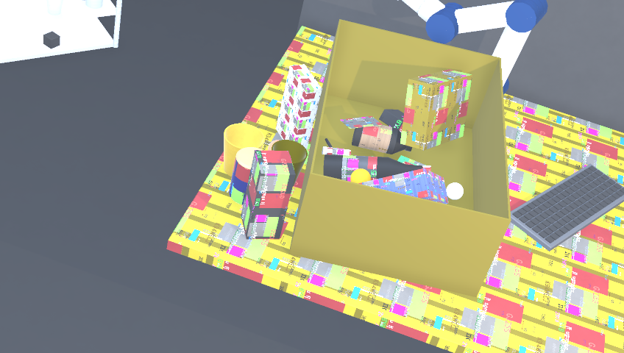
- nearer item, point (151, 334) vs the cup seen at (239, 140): The cup seen at (239, 140)
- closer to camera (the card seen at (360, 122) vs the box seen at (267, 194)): The box
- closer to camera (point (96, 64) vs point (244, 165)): Point (244, 165)
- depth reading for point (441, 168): 2.37 meters
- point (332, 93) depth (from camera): 2.50 meters
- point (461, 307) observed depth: 2.03 meters
